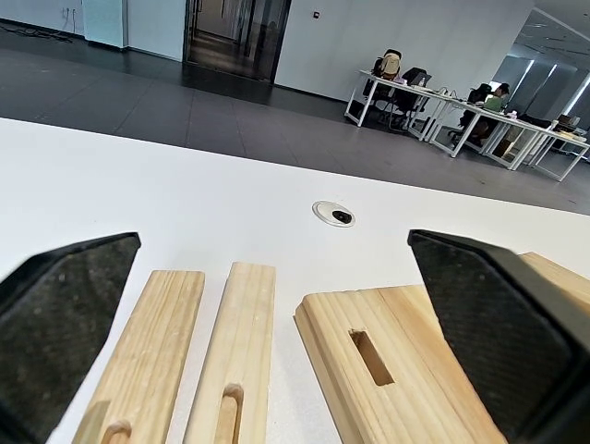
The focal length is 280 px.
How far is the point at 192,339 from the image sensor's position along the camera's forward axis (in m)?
0.182

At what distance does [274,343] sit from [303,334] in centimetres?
2.2

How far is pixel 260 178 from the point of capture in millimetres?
420

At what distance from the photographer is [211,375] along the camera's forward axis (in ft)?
0.482

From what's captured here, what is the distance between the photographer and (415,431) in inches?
5.52

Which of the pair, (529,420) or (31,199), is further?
(31,199)

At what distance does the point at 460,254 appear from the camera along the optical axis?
2.78 inches

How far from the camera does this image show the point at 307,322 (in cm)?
19.7

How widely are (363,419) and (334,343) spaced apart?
0.043 metres

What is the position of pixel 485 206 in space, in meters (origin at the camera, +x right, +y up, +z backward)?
(0.411, 0.032, -0.610)

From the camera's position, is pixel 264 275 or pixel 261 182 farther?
pixel 261 182

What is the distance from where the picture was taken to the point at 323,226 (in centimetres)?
35.5

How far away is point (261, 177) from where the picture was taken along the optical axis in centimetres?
42.4

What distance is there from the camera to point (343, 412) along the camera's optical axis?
15.2 cm

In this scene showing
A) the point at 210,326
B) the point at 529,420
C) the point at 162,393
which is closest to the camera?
the point at 529,420

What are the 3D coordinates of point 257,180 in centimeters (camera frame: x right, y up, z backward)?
(-5.5, 6.0, -41.1)

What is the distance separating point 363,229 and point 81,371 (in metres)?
0.343

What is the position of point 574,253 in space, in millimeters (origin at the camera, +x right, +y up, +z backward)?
(514, -59, -510)

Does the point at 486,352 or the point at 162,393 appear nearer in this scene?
the point at 486,352

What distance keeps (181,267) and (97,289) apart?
168 millimetres

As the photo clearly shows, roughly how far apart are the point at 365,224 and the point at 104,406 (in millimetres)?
334

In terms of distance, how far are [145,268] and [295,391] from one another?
0.147 metres

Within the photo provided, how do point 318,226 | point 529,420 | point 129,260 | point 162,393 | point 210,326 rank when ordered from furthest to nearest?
point 318,226 → point 210,326 → point 162,393 → point 129,260 → point 529,420
